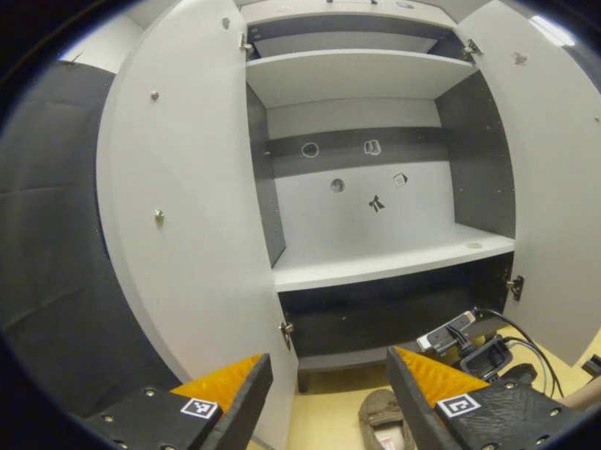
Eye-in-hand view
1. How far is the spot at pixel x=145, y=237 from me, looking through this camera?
Around 12.2 centimetres
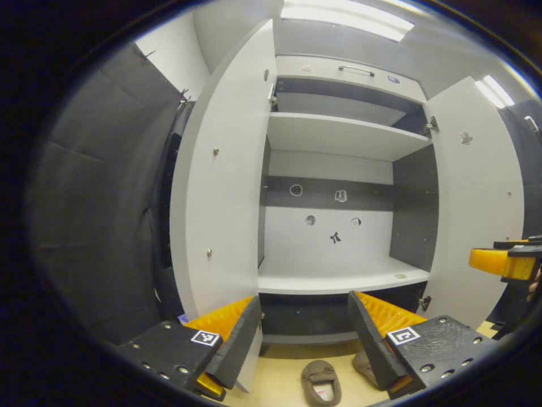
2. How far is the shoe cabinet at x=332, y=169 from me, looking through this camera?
Around 64.9 centimetres
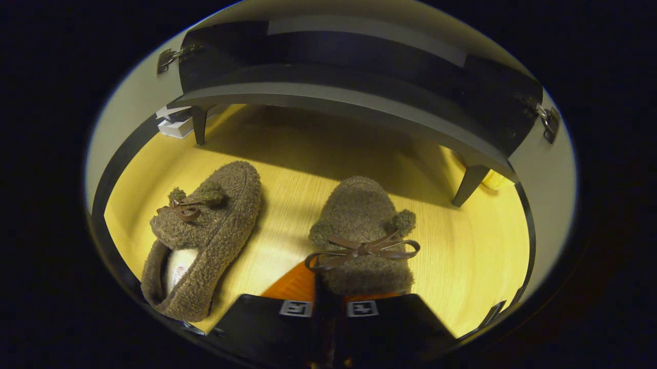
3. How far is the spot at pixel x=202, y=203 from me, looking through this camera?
Around 10.1 centimetres
